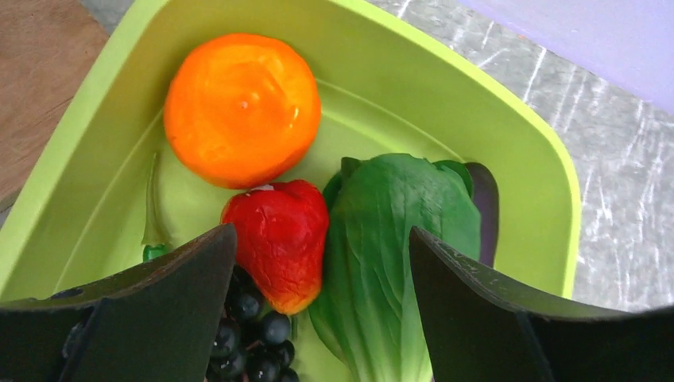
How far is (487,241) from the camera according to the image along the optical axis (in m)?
0.23

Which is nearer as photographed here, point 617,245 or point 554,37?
point 554,37

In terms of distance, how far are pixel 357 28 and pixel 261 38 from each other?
49 mm

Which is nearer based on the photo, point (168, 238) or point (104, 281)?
point (104, 281)

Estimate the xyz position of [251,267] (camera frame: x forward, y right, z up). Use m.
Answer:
(0.177, -0.044, -0.038)

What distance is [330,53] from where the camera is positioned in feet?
0.65

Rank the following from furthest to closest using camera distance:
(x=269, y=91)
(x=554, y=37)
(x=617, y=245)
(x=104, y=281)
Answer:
(x=617, y=245) → (x=554, y=37) → (x=269, y=91) → (x=104, y=281)

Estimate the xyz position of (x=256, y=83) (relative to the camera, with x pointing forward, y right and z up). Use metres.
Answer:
(0.166, -0.039, 0.053)

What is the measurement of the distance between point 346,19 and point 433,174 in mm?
91

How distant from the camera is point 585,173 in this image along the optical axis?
348 millimetres

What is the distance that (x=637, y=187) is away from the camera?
0.38 m

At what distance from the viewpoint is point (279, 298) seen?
18.4cm

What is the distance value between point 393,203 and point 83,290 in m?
0.14

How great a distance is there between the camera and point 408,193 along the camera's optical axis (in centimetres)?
17.9

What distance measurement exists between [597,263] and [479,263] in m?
0.34

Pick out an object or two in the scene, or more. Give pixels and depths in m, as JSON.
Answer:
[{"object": "red tomato", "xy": [278, 231], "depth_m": 0.172}, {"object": "bok choy", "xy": [397, 223], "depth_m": 0.180}, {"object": "green tub", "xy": [493, 103], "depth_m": 0.208}, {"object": "grapes", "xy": [254, 334], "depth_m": 0.188}]

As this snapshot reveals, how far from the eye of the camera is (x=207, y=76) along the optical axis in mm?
161

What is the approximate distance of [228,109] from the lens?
16.4 centimetres
